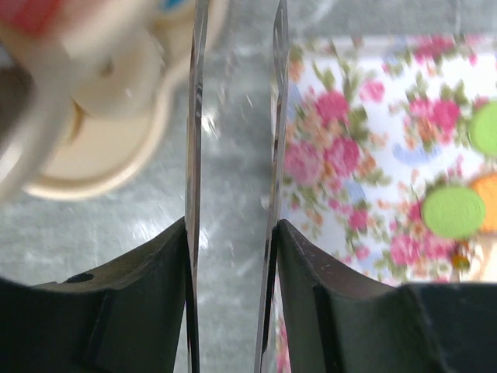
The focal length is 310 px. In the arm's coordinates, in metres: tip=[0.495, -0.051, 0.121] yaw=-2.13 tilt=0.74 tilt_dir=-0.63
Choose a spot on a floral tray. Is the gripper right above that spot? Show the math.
Floral tray: at (382, 108)
Where the gripper would land: (233, 192)
Offset right in the image ≈ 0.117 m
Offset up in the image ≈ 0.067 m
Image right, in the arm's axes = (cos(yaw), sin(yaw)) = (cos(-2.13), sin(-2.13)) = (-0.531, -0.848)
Image up, in the arm's axes = (-sin(yaw), cos(yaw)) = (0.848, -0.531)
Move = offset right · image right + offset up · image up = 0.117 · (-0.531, -0.848) + 0.067 · (0.848, -0.531) = (-0.005, -0.135) m
Goal = tip + move = (0.495, -0.051) + (-0.005, -0.135) = (0.490, -0.186) m
Distance to move = √((-0.005)² + (-0.135)²) = 0.135 m
Lined up (within 0.02 m)? 0.135 ≥ 0.02, so no
